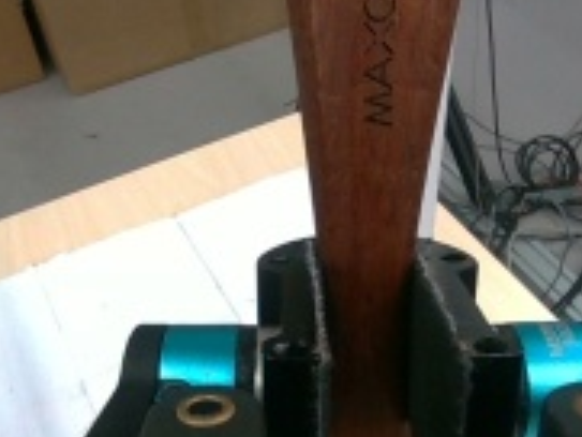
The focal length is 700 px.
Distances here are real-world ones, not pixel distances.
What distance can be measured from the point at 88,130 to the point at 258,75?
0.495m

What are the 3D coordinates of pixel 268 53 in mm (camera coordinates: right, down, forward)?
(-66, -480, 2084)

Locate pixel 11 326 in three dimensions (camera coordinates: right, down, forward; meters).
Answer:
(-0.223, 0.086, 0.552)

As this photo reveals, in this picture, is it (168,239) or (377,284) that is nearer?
(377,284)

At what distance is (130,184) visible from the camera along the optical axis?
0.689 m

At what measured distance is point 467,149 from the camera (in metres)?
1.541

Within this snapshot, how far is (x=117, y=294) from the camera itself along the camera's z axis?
56.9 centimetres

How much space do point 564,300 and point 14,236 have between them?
108.6 centimetres

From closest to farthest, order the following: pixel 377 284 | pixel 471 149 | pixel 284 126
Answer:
pixel 377 284 → pixel 284 126 → pixel 471 149

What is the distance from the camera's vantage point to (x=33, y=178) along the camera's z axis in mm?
1733

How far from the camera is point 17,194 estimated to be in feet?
5.542

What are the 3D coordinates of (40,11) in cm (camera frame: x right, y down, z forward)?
(-63.6, -52.3, 180.8)

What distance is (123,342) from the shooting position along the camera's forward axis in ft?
1.751

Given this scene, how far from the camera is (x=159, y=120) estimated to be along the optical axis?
1.873 metres

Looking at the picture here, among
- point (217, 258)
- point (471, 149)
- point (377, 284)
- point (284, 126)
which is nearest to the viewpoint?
point (377, 284)

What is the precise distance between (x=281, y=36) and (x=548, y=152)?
0.888 meters

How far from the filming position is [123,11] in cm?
191.4

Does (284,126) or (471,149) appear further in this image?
(471,149)

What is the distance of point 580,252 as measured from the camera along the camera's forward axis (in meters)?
1.457

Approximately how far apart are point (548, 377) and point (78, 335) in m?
0.509

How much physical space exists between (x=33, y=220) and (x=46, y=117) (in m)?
1.351

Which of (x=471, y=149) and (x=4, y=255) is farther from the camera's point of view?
(x=471, y=149)

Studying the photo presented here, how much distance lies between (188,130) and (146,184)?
117.2 cm
